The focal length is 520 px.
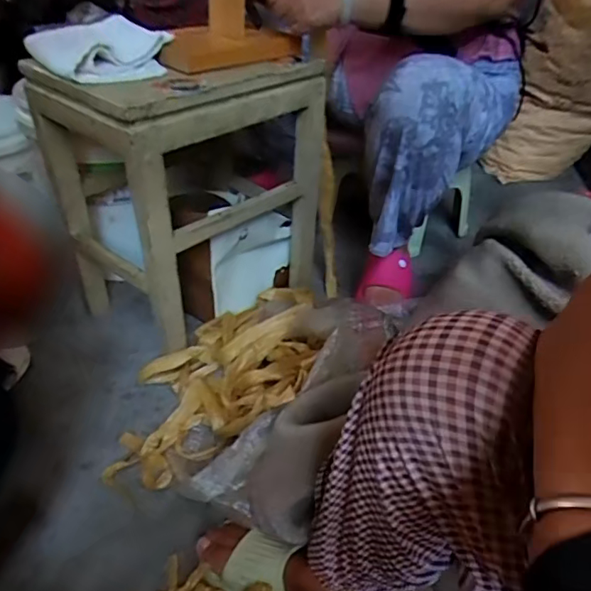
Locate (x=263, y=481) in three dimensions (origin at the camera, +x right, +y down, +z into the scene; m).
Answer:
(-0.035, 0.204, 0.570)

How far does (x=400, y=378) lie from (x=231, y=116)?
48.2cm

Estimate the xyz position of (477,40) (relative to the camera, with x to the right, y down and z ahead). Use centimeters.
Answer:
(30.1, -42.0, 85.9)

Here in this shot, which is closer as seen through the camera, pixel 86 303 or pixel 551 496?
pixel 551 496

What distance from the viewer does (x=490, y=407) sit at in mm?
288

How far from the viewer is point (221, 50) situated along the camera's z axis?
76.7cm

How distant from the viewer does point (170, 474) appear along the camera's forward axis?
0.698 meters

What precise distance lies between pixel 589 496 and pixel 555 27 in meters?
1.462

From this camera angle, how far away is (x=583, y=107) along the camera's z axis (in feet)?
4.647

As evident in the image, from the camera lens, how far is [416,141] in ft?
2.466

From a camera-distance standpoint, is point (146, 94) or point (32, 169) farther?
point (32, 169)

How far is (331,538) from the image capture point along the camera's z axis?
1.551ft

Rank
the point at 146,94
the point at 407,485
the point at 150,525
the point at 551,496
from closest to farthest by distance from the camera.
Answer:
the point at 551,496 → the point at 407,485 → the point at 146,94 → the point at 150,525

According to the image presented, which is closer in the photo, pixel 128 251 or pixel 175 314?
pixel 175 314

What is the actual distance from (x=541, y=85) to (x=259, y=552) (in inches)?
51.52

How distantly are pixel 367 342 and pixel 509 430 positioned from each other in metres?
0.481

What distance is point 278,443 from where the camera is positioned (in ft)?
1.865

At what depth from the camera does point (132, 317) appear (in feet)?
3.332

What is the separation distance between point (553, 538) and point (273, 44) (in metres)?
0.695

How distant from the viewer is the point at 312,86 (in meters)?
0.782

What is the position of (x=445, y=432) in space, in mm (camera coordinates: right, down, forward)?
(86, 79, 299)

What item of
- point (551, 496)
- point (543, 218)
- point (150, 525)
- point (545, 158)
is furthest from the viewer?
point (545, 158)

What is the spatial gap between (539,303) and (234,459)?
1.535 feet
